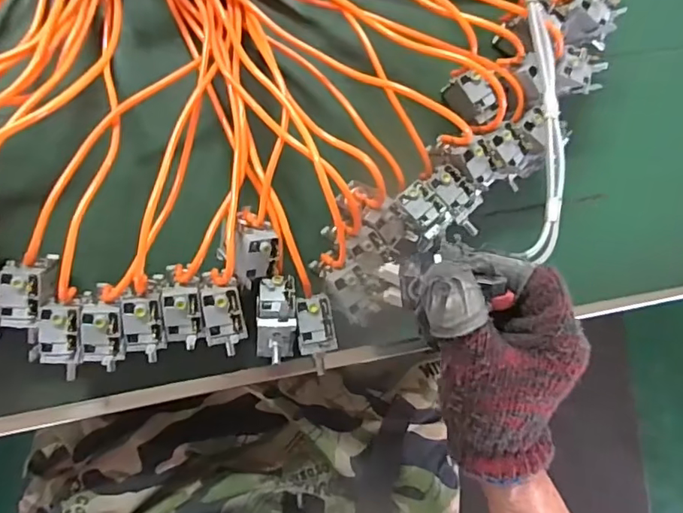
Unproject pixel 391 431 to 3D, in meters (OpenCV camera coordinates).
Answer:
(0.042, 0.149, 0.453)

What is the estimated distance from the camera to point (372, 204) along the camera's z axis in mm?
359

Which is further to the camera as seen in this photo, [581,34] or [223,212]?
[581,34]

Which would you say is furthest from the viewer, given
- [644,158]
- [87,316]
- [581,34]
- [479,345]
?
[644,158]

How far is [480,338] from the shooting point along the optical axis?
0.965 ft

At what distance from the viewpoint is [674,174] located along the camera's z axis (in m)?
0.773

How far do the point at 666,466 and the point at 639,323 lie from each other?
356 mm

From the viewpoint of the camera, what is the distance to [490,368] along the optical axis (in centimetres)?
29.5

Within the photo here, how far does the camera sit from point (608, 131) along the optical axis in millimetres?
803

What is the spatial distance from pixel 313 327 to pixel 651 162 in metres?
0.667

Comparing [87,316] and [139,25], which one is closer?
[87,316]

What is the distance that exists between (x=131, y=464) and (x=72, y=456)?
0.253ft

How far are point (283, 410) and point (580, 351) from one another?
23.1cm

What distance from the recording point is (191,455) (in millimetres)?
436

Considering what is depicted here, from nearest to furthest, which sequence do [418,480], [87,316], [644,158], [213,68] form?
[87,316] < [213,68] < [418,480] < [644,158]

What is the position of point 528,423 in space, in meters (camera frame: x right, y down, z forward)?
(0.107, 0.096, 0.305)

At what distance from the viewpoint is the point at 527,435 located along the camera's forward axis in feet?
1.018

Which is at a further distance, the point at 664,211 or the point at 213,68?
the point at 664,211

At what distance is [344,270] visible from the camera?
34.6cm

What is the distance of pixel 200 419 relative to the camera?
440mm

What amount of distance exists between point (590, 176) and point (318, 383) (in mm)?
606

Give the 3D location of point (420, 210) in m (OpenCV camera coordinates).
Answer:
(0.054, -0.032, 0.366)

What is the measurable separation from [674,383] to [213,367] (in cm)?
129.7
